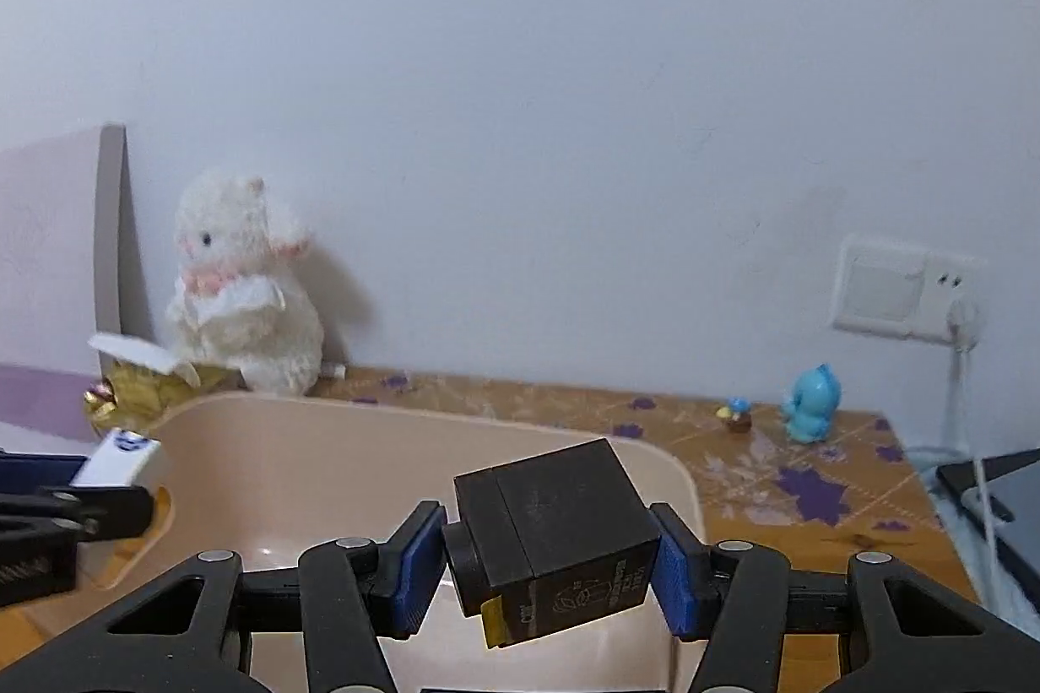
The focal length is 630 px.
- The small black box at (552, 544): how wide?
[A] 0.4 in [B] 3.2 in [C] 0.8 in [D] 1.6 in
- [D]
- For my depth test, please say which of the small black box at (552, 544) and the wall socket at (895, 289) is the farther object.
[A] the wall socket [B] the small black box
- [A]
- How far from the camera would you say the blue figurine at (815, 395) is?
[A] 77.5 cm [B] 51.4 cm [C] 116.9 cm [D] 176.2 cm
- [B]
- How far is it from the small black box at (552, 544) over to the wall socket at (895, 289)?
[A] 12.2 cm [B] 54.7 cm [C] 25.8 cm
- [B]
